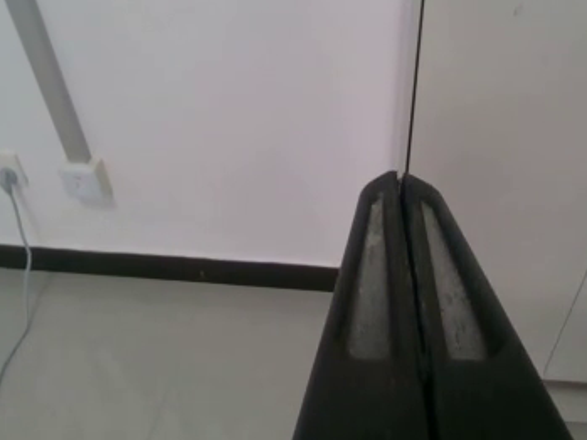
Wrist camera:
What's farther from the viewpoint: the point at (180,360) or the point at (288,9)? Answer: The point at (180,360)
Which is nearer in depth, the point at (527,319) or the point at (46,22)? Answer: The point at (527,319)
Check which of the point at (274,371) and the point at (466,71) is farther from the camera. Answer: The point at (274,371)
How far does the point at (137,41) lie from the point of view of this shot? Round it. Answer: 85 centimeters
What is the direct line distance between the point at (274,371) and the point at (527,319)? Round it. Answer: 48 centimeters
